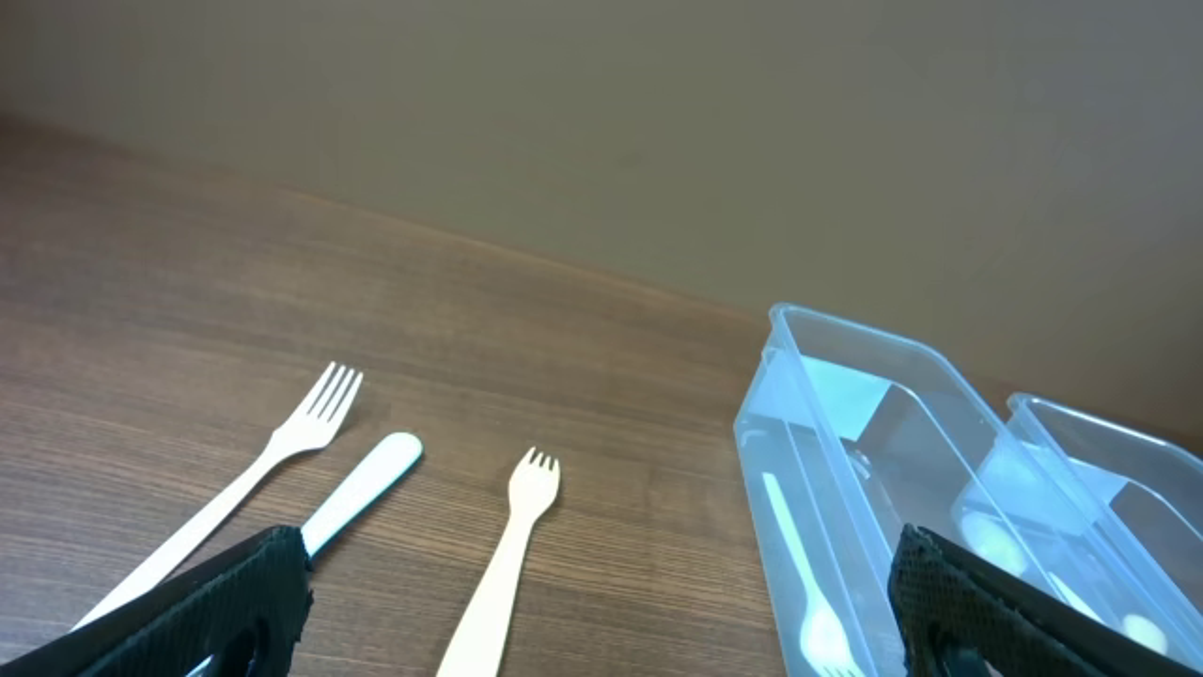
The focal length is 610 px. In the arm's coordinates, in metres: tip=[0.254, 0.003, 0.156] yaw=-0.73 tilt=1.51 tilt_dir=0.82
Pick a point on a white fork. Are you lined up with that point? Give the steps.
White fork: pixel (307, 431)
Spot straight below the gripper: below the picture
Gap right in the picture ≈ -0.115 m
Gap up in the picture ≈ 0.195 m
Picture right, in the arm's axes = (cos(yaw), sin(yaw)) = (cos(-0.73), sin(-0.73)) = (0.745, -0.667)
Picture up, in the arm's axes = (-sin(yaw), cos(yaw)) = (0.667, 0.745)
Move = gap right × picture right + gap up × picture up = -0.115 × (0.745, -0.667) + 0.195 × (0.667, 0.745) = (0.044, 0.222) m
Target = tip + move = (0.254, 0.003) + (0.044, 0.222) = (0.298, 0.225) m
Length of the move = √(0.044² + 0.222²) = 0.226 m
Lined up (within 0.02 m)? 0.226 ≥ 0.02, so no
